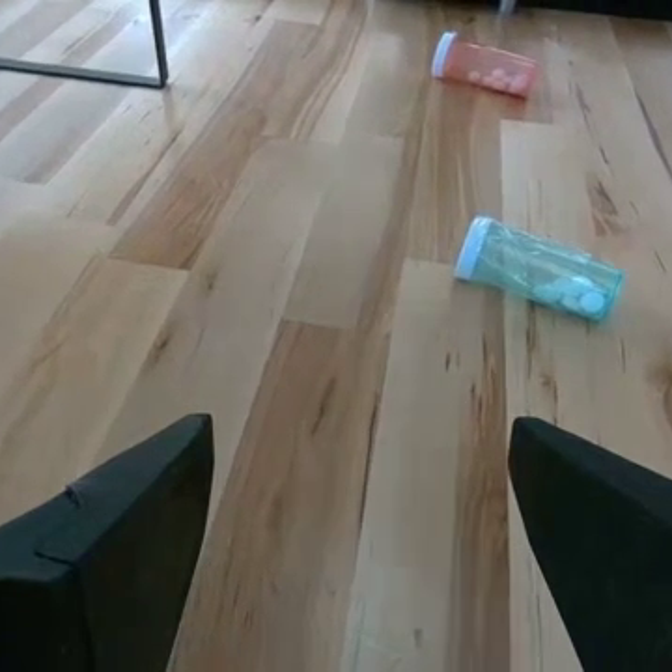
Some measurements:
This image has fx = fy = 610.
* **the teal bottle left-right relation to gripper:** Right
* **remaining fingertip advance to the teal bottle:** 14.0 cm
